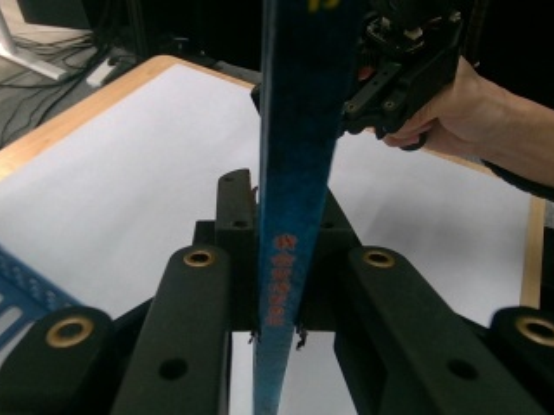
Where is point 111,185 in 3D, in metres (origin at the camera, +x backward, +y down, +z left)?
(-0.389, -0.023, 0.178)

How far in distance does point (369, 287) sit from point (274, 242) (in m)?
0.019

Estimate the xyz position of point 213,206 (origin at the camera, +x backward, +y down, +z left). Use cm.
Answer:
(-38.5, -0.1, 6.6)

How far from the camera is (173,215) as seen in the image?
0.373 meters

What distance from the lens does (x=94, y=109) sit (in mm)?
487

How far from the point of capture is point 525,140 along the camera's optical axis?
298mm

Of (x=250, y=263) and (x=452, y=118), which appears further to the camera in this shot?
(x=452, y=118)

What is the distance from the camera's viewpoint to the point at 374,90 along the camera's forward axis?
9.41 inches

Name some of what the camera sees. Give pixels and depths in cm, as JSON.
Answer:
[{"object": "picture book", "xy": [298, 130], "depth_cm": 5.4}]

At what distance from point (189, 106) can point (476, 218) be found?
14.60 inches

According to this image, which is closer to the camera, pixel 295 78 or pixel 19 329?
pixel 295 78

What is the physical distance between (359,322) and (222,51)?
1855 millimetres

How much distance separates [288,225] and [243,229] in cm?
1.9

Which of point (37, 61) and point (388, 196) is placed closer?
point (388, 196)

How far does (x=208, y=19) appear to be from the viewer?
1.651 m

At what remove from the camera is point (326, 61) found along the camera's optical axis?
47 millimetres

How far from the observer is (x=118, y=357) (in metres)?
0.061

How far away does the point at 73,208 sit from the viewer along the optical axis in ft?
1.192
